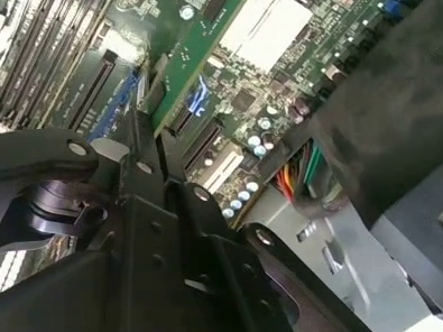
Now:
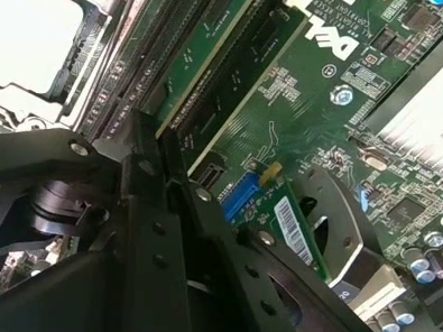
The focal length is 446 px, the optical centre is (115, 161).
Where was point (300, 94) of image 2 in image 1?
[160, 12]
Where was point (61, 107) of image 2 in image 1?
[3, 18]
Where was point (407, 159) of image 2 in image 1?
[237, 61]
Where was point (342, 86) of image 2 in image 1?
[186, 6]
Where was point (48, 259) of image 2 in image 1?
out of view
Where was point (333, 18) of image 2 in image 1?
out of view
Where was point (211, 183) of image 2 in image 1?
[106, 75]
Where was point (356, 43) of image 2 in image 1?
out of view
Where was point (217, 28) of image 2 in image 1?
out of view
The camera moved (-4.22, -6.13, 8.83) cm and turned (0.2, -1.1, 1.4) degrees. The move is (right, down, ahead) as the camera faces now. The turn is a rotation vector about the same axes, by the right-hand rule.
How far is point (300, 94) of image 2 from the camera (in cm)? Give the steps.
Same point in image 1: (160, 12)
Lens distortion: small
Corrected for the turn = (160, 12) rotated by (-0.2, 1.1, -1.4) degrees = (165, 12)
Shift in x = 165 - 300 = -135 px
Pixels from centre = 165 - 115 = 50 px
Depth = (focal length × move right - pixels from centre × move ahead) / shift = (446 × (-4.22) - 50 × 8.83) / (-135) = (-1882.12 - 441.5) / (-135) = -2323.62 / (-135) = 17.2 cm
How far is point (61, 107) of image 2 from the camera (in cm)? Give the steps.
Same point in image 1: (3, 18)
Lens distortion: small
Corrected for the turn = (3, 18) rotated by (-0.2, 1.1, -1.4) degrees = (9, 23)
Shift in y = 23 - 107 = -84 px
Pixels from centre = 23 - 161 = -138 px
Depth = (focal length × move down - pixels from centre × move ahead) / shift = (446 × (-6.13) - (-138) × 8.83) / (-84) = (-2733.98 - (-1218.54)) / (-84) = -1515.44 / (-84) = 18.0 cm
